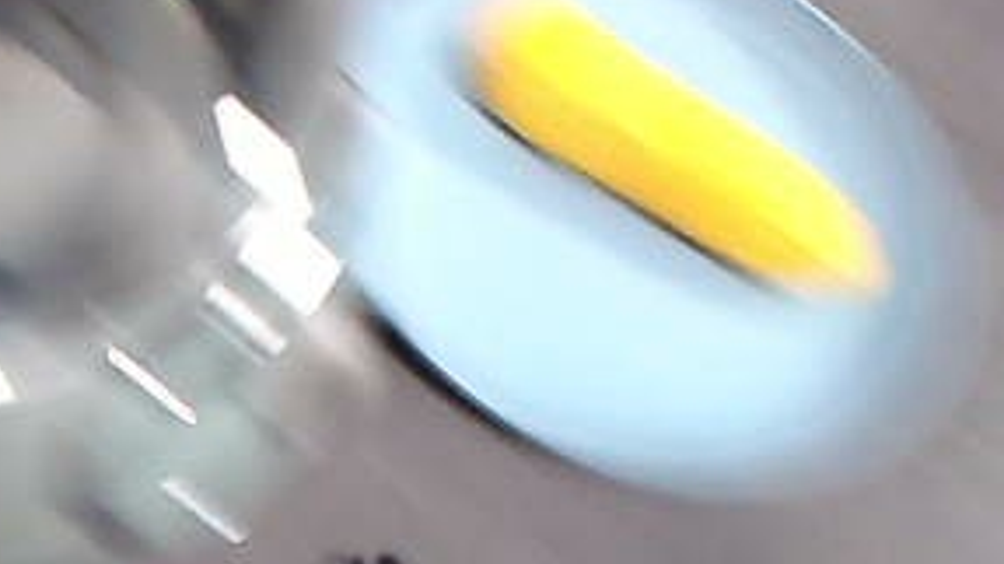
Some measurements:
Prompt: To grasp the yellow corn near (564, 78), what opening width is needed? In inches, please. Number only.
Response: 1.6

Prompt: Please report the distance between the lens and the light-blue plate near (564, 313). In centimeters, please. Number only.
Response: 49.0

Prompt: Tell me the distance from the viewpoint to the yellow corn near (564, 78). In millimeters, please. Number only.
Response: 500

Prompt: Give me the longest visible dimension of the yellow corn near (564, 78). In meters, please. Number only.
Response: 0.152

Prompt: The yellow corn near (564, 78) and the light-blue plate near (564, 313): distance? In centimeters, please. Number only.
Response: 7.5

